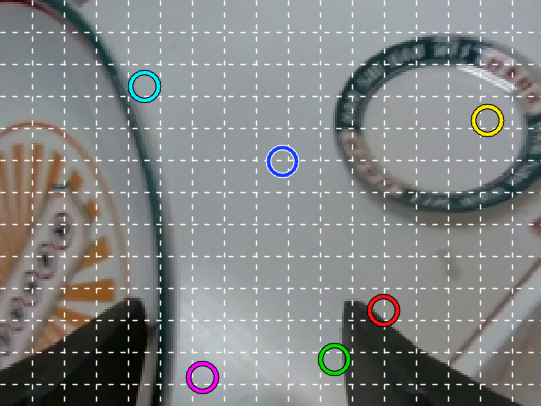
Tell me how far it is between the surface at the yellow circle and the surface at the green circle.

~26.5 centimetres

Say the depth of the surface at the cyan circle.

~63.7 centimetres

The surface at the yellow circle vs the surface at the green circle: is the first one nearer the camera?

No

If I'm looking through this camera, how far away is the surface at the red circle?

~47.2 centimetres

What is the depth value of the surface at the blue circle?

~55.9 centimetres

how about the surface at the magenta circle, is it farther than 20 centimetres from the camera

Yes

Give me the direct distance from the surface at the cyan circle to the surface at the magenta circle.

~33.1 centimetres

